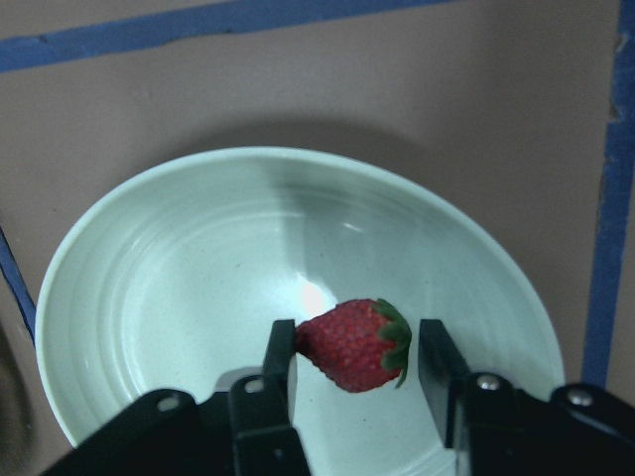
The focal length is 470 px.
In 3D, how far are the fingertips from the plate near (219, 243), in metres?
Around 0.064 metres, I'd say.
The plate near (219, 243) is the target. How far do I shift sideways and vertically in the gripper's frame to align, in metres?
You'd move 0.051 metres to the left and 0.032 metres up.
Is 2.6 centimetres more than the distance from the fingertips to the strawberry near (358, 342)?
yes
